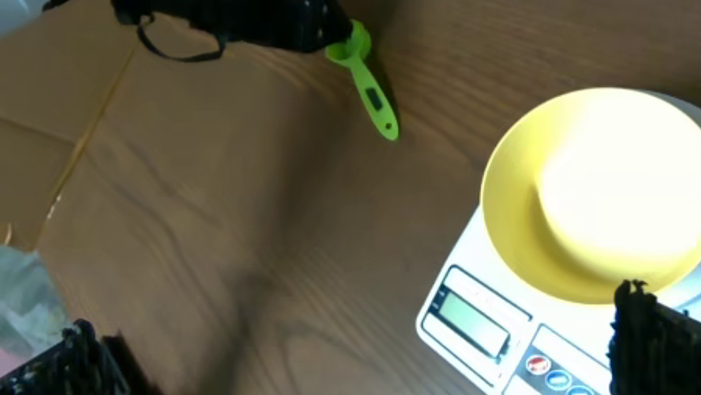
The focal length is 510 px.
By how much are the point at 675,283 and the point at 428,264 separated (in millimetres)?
196

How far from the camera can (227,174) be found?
1.965ft

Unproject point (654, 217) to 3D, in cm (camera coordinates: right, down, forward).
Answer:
(16.8, 1.1, 28.2)

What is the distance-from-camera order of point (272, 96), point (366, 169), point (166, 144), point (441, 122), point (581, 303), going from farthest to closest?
point (166, 144)
point (272, 96)
point (366, 169)
point (441, 122)
point (581, 303)

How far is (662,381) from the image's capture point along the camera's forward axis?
0.083m

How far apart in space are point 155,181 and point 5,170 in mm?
314

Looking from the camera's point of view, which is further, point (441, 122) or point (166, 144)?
point (166, 144)

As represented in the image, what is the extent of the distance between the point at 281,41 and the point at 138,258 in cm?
38.8

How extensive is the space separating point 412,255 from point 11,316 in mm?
863

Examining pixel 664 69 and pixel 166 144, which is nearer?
pixel 664 69

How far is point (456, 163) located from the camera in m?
0.417

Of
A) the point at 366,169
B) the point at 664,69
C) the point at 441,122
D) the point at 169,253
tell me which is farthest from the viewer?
the point at 169,253

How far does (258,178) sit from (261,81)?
0.127 meters

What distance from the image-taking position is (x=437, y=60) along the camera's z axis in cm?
45.5

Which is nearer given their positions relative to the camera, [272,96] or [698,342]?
[698,342]

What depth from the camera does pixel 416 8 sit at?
487 millimetres

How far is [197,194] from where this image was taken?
0.624 m

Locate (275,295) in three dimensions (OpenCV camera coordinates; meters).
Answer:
(-0.074, 0.096, 0.501)

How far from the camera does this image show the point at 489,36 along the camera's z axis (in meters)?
0.430

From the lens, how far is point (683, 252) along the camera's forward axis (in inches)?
10.64

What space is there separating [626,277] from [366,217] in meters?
0.224

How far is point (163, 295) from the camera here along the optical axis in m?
0.612

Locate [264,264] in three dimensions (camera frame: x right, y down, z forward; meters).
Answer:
(-0.088, 0.068, 0.521)
